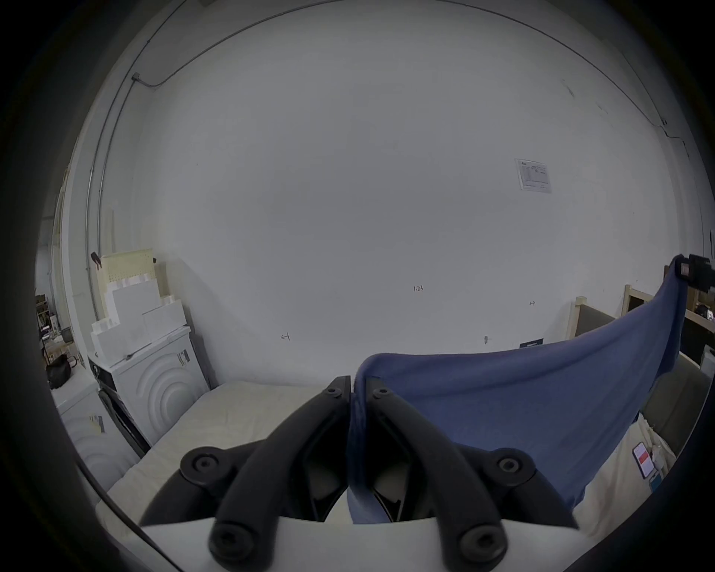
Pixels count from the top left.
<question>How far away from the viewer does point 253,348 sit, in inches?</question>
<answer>40.5</answer>
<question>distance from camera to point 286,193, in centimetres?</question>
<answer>85.1</answer>
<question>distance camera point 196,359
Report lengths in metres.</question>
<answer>0.951</answer>
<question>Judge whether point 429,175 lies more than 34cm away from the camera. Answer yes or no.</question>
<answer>yes</answer>
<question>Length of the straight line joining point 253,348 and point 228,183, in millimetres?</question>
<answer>884</answer>
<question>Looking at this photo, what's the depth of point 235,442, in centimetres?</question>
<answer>57.2</answer>
